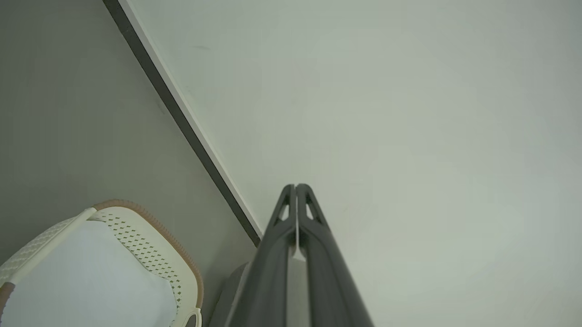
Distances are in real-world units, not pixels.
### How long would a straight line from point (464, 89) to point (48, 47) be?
~937 mm

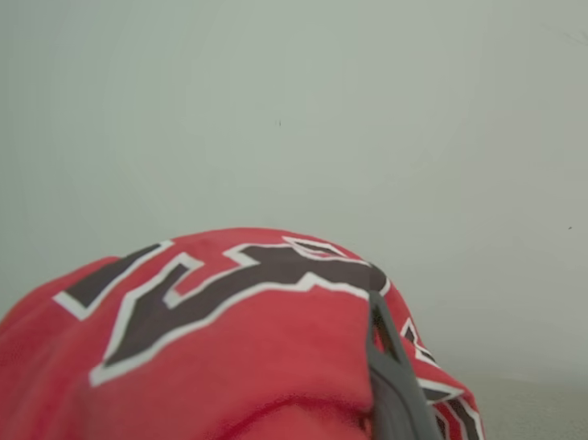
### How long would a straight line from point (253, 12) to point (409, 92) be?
~248 mm

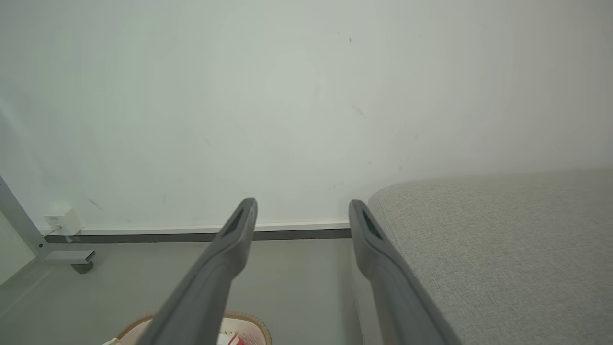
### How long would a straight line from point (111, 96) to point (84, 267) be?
~573 mm

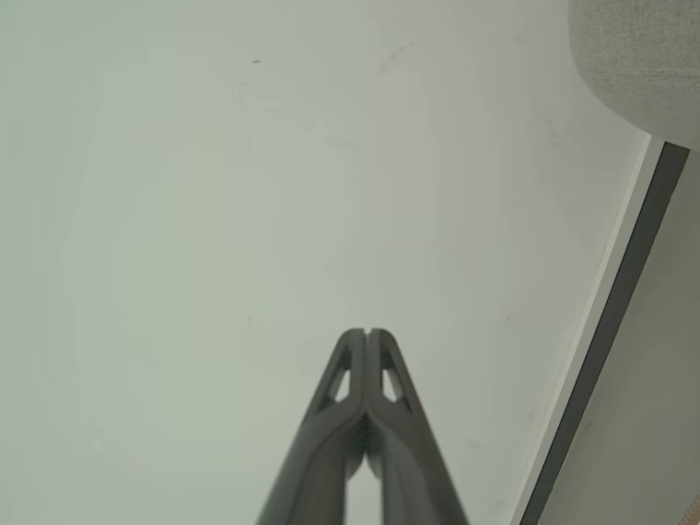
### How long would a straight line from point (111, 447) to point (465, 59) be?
~854 mm

